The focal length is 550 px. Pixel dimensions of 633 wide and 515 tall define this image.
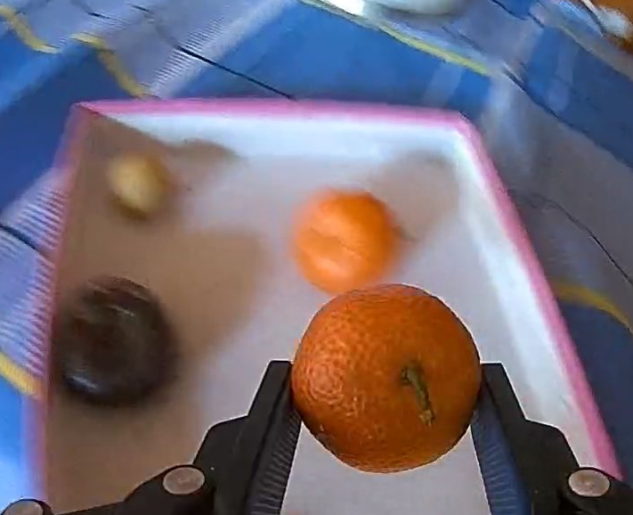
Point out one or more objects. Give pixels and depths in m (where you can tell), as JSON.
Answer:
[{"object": "tray", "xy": [513, 200]}, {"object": "orange", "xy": [385, 389], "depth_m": 0.098}]

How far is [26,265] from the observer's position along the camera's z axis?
207 mm

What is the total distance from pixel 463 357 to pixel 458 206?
171mm

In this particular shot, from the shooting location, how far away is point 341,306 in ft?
0.362

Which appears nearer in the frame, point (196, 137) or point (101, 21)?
point (196, 137)

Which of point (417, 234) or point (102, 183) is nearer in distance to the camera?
point (102, 183)

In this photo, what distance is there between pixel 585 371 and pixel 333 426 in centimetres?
15.6

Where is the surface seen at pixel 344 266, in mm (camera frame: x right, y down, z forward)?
(11, 4, 203)

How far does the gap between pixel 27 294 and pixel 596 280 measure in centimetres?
25.4

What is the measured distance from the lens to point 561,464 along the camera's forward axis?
0.079 m

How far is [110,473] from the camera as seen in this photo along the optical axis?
167 millimetres

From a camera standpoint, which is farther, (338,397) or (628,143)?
(628,143)

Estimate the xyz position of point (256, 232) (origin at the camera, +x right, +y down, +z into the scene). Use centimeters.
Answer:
(-2.6, -1.1, 23.5)

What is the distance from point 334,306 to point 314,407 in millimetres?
21

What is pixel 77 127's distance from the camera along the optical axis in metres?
0.213

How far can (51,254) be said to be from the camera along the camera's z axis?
17.9 centimetres

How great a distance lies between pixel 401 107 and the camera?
0.313 metres

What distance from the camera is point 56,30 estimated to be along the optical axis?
29.7cm
